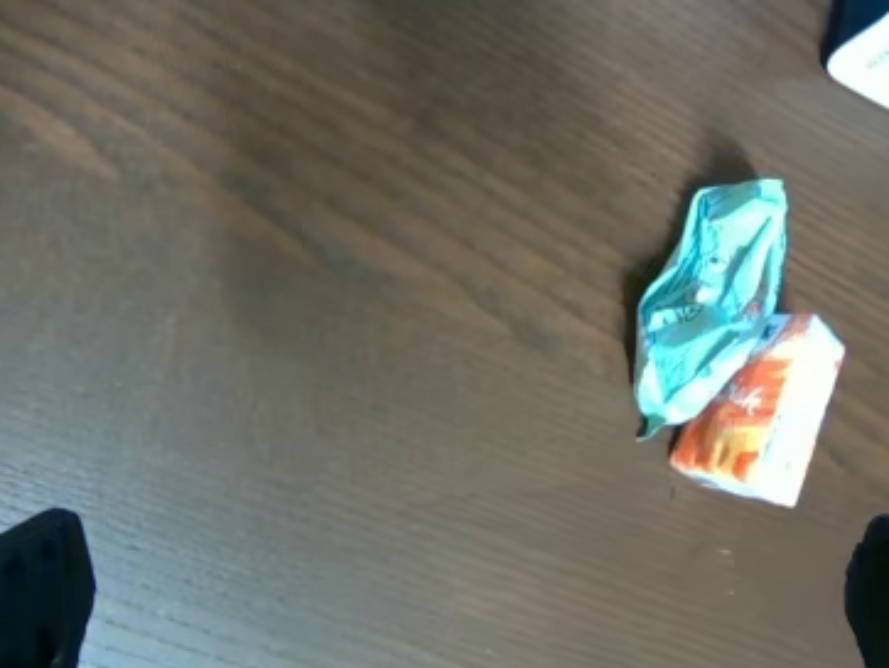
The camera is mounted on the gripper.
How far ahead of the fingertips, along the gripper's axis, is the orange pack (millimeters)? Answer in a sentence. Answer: The orange pack is 187 millimeters ahead.
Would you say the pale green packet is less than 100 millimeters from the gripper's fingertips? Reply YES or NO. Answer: NO
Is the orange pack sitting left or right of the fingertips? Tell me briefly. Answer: My answer: right.
